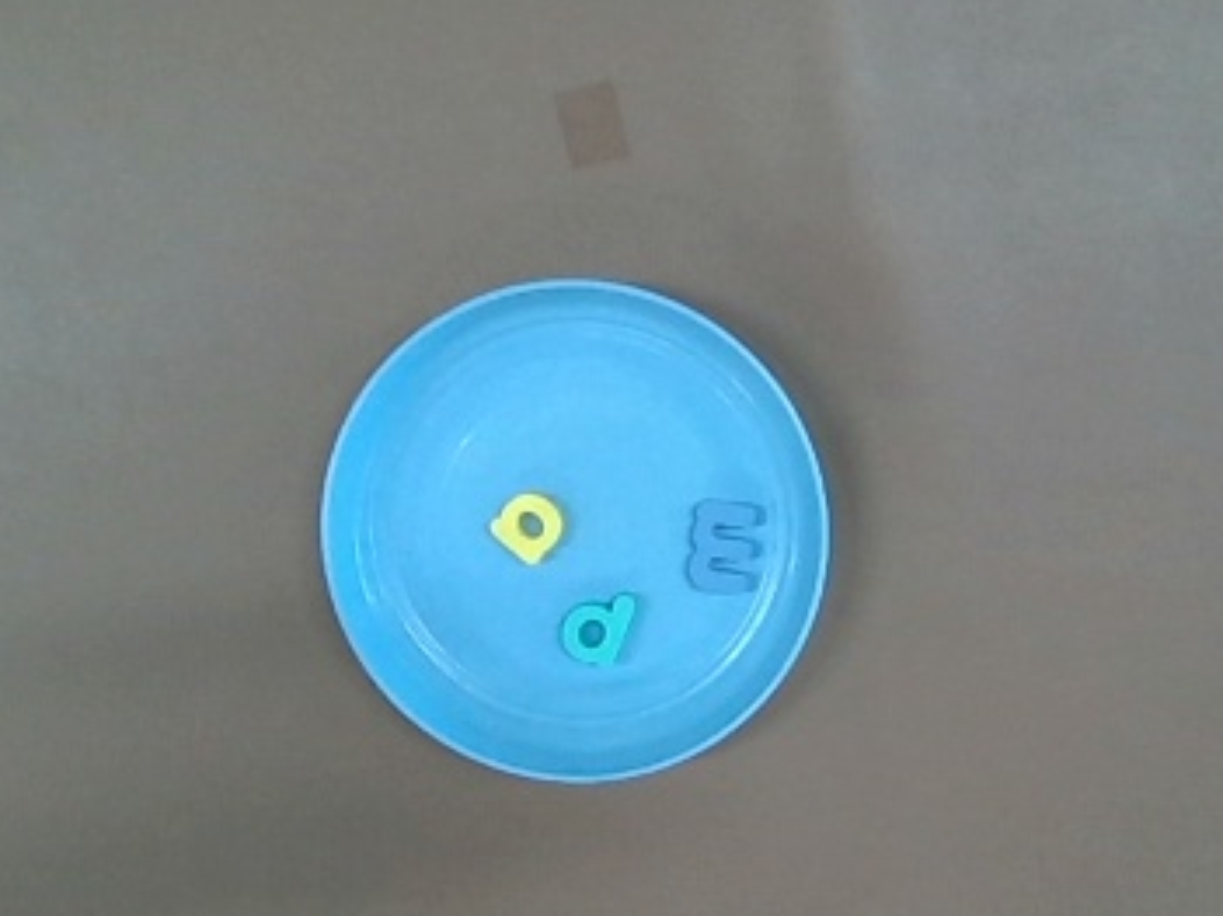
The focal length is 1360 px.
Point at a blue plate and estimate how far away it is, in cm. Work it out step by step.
Position in the image: (576, 503)
Edges: (322, 532), (827, 532)
Apparent size = 827 - 322 = 505 px
Actual size ≈ 19.7 cm
Distance = focal length · actual size / apparent size = 1360 · 19.7 / 505 = 53.1 cm
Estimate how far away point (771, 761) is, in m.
0.563
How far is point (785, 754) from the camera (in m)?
0.562
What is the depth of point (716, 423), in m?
0.537
